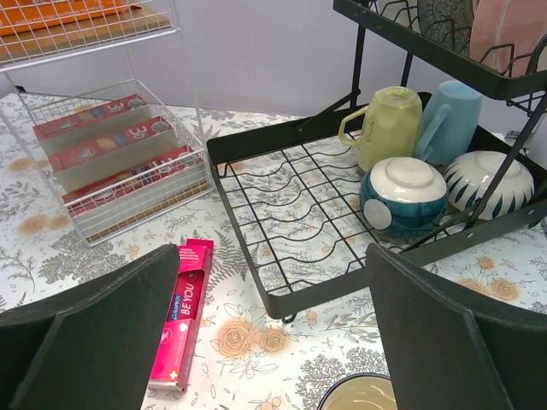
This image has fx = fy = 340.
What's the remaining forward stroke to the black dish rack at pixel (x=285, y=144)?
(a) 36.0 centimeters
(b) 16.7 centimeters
a
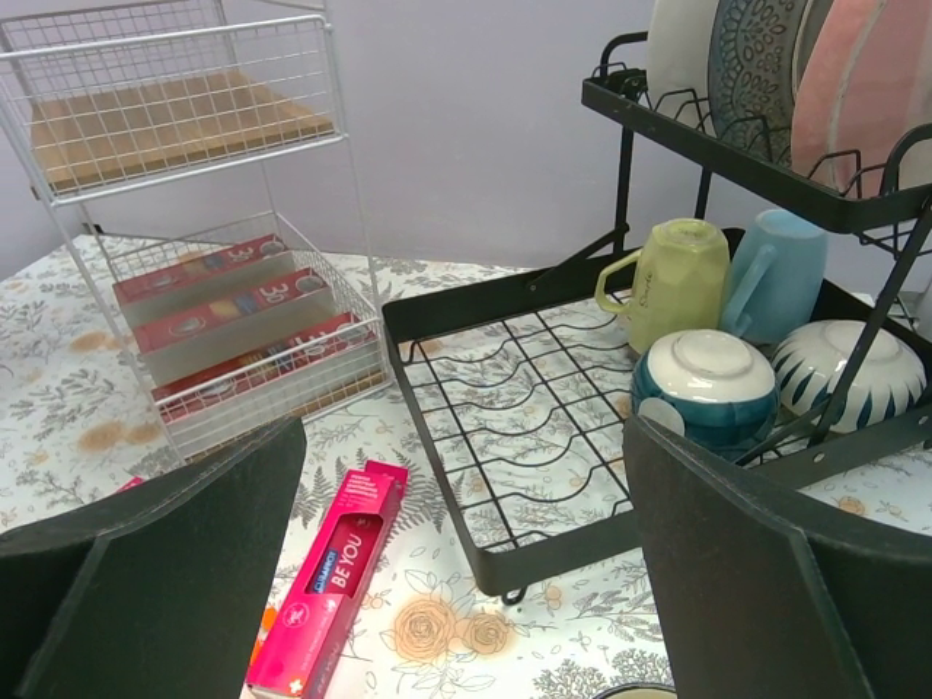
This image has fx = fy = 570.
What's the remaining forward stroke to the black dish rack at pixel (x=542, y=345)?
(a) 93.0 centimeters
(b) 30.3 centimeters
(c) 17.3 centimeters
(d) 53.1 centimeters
b
